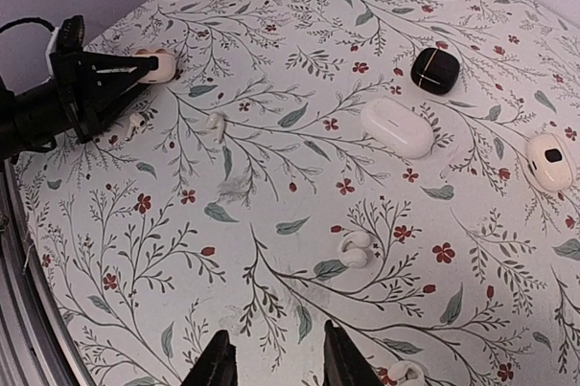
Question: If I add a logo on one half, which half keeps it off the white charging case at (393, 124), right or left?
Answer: left

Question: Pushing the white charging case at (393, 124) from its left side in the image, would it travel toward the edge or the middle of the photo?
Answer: the edge

